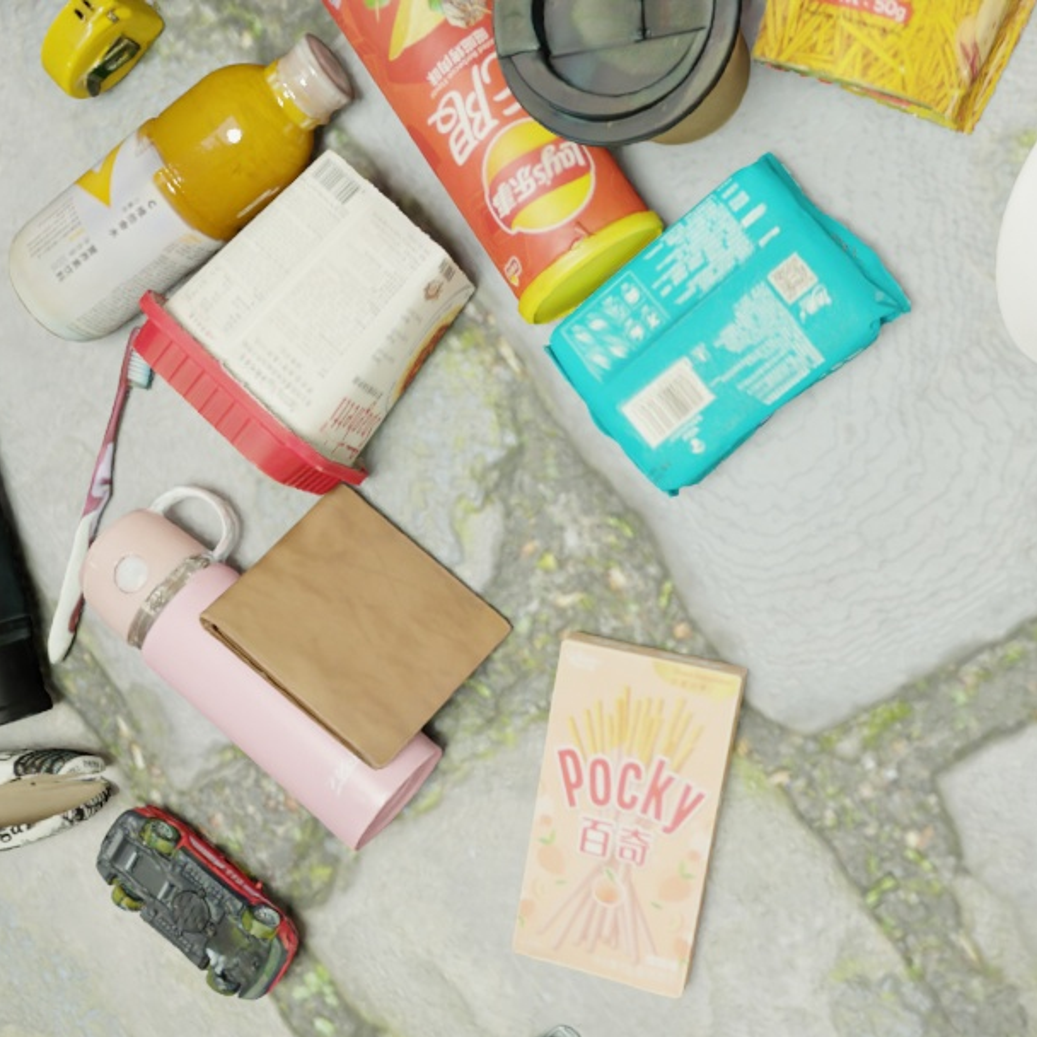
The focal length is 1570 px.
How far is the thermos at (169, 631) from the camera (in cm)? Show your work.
Edge pixels: (117, 518), (415, 795)
True size parallel to the image plane ≈ 20.1 cm
Size in pixels = sqrt((415 - 117)^2 + (795 - 518)^2) = 407 px
Depth = focal length * true size / size in pixels = 1570 * 20.1 / 407 = 77.5 cm
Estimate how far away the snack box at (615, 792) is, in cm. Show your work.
Edge pixels: (654, 648), (594, 974)
True size parallel to the image plane ≈ 15.4 cm
Size in pixels = sqrt((654 - 594)^2 + (974 - 648)^2) = 331 px
Depth = focal length * true size / size in pixels = 1570 * 15.4 / 331 = 73.0 cm
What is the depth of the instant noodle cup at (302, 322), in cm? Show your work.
Edge pixels: (411, 219), (213, 428)
True size parallel to the image plane ≈ 13.2 cm
Size in pixels = sqrt((411 - 213)^2 + (428 - 219)^2) = 288 px
Depth = focal length * true size / size in pixels = 1570 * 13.2 / 288 = 72.0 cm
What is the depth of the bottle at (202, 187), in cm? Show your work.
Edge pixels: (30, 315), (334, 54)
True size parallel to the image plane ≈ 19.3 cm
Size in pixels = sqrt((334 - 30)^2 + (315 - 54)^2) = 401 px
Depth = focal length * true size / size in pixels = 1570 * 19.3 / 401 = 75.6 cm
